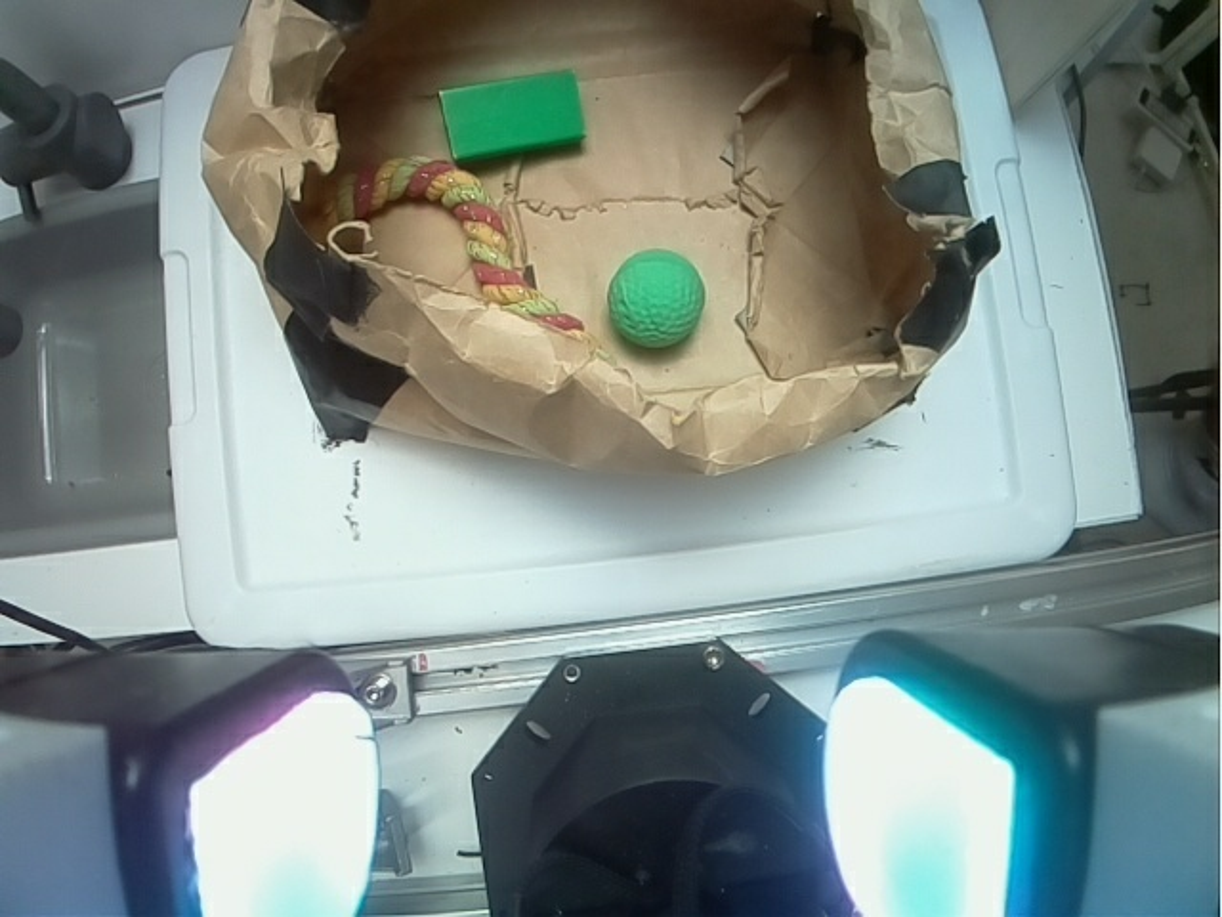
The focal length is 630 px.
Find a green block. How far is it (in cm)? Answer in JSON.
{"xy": [510, 115], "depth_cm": 27.9}
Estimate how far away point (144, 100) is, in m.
0.304
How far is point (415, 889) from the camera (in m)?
0.274
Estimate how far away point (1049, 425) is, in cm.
28.3
